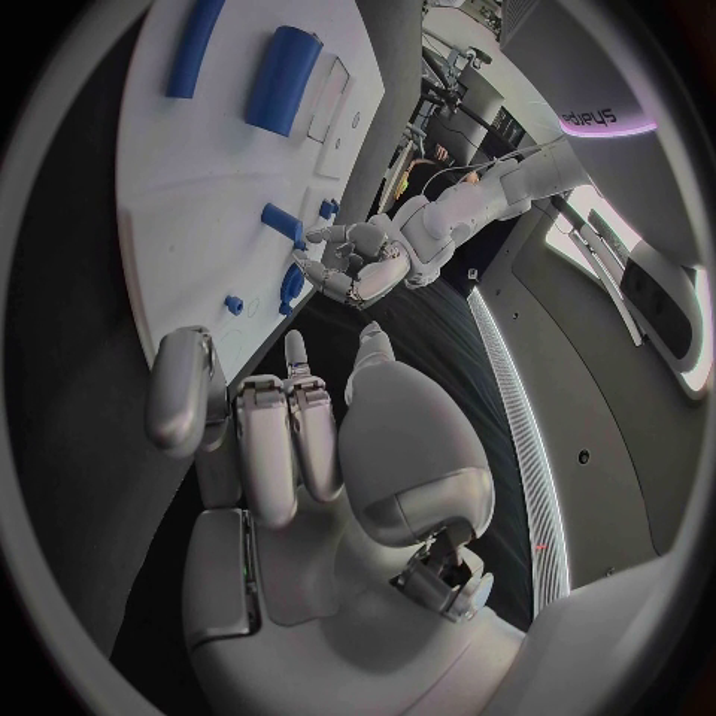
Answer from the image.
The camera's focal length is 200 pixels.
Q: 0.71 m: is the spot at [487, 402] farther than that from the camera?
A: Yep.
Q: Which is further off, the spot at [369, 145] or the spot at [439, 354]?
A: The spot at [439, 354].
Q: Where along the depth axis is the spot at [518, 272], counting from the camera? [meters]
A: 2.15 m.
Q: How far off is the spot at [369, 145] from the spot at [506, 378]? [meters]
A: 2.36 m.
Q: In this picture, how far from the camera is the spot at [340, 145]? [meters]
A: 0.22 m.
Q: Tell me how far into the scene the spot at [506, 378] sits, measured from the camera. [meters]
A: 1.88 m.
